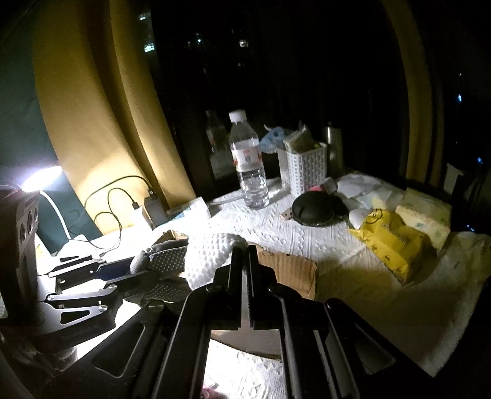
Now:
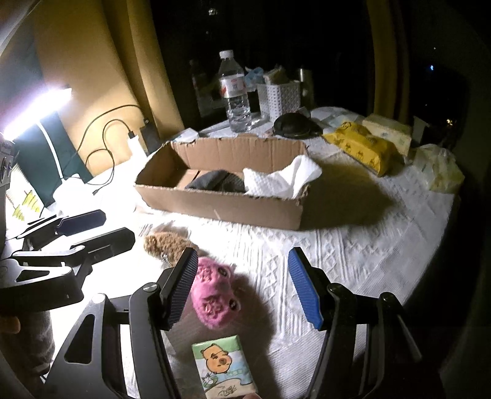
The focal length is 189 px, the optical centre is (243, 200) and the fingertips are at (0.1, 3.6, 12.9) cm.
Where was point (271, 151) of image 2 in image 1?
[277, 265]
